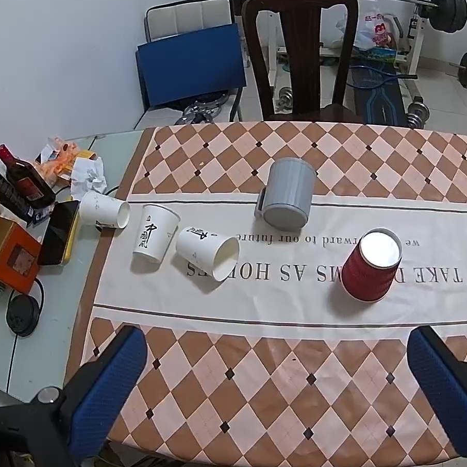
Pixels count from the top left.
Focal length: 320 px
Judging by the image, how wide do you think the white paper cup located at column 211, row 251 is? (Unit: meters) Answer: Just about 0.058 m.
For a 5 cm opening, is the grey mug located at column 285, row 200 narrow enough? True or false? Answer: False.
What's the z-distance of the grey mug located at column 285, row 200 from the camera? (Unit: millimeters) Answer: Estimated at 480 mm.
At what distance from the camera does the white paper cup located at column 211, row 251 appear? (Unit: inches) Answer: The camera is 17.8 in from the white paper cup located at column 211, row 251.
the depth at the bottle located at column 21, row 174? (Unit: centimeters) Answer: About 51.6 cm from the camera.
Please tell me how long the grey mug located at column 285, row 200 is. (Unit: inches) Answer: Probably 4.7 in.
